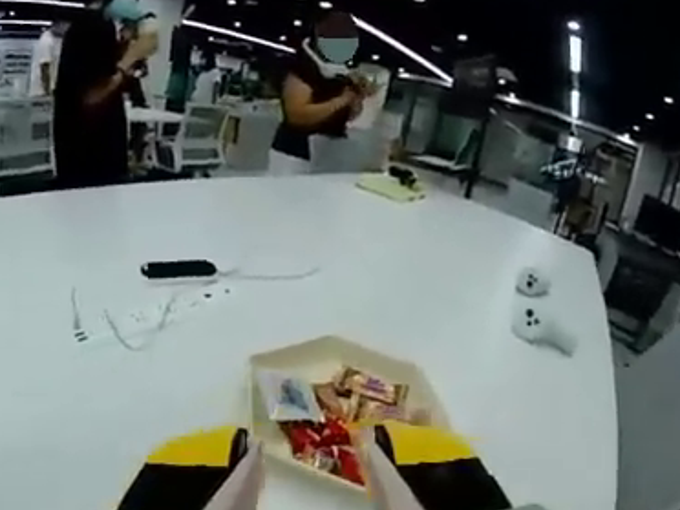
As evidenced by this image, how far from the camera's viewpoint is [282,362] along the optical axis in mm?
403

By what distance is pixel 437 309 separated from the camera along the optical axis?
66.0cm

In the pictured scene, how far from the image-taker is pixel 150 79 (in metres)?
3.670

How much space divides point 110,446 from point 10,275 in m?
0.349

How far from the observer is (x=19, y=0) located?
3020mm

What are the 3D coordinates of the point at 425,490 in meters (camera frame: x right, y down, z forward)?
(0.019, 0.051, 0.071)

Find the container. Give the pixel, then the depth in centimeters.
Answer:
(346, 368), 42.3 centimeters

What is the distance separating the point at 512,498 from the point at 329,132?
65.48 inches

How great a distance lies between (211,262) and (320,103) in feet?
4.215

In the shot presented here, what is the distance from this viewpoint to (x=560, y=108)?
474.8cm

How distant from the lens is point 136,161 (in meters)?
2.871

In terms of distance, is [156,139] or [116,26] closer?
[116,26]

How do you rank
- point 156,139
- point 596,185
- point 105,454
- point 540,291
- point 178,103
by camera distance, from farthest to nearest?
point 596,185, point 178,103, point 156,139, point 540,291, point 105,454

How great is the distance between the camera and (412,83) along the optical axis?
517.5cm

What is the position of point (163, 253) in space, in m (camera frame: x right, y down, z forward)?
(-0.298, -0.002, 0.608)

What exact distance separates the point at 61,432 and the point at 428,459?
323 millimetres

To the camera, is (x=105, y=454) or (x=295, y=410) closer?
(x=105, y=454)

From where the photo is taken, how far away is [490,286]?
82.9cm
